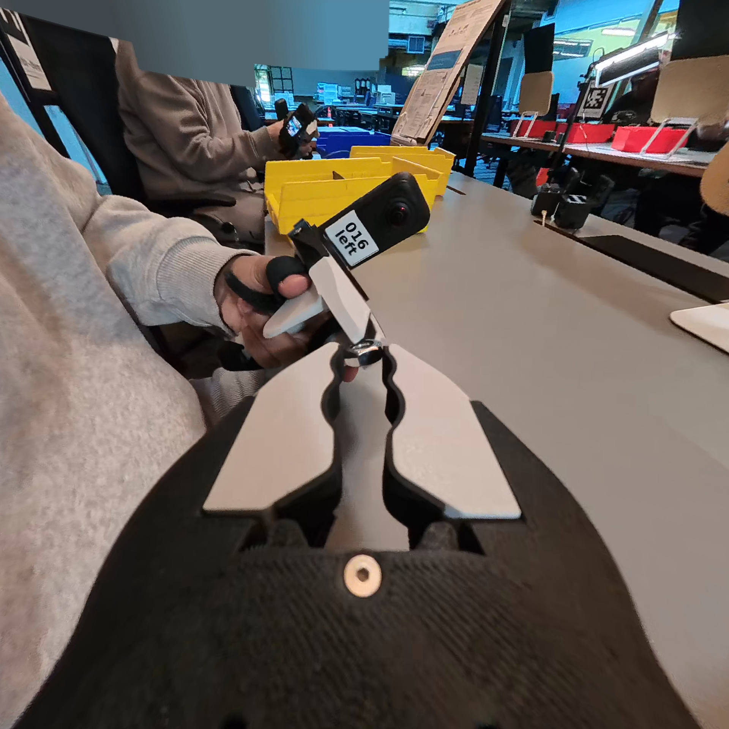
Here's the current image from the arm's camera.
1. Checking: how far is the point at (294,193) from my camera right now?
47.3 centimetres
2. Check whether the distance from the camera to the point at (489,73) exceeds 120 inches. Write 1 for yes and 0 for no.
0
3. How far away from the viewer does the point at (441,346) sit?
33.3 centimetres
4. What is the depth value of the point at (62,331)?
23.0 centimetres
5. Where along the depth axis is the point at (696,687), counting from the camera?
14.0 centimetres
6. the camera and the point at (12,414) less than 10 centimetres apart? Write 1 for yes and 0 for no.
0
